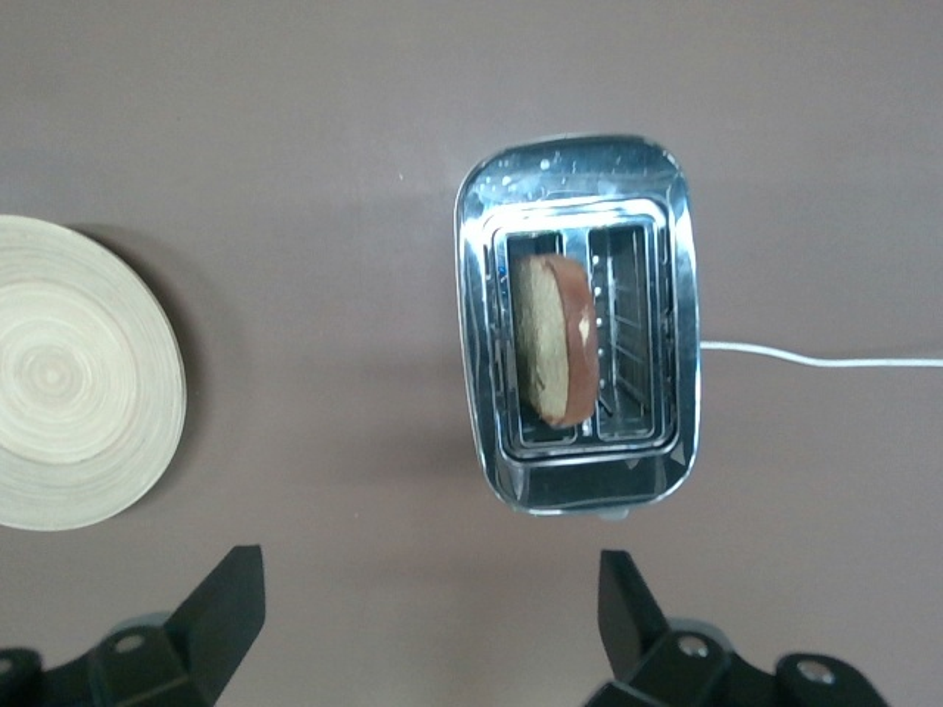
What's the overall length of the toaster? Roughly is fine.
approximately 246 mm
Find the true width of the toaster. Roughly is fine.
approximately 156 mm
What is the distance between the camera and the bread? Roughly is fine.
approximately 336 mm
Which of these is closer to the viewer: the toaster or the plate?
the toaster
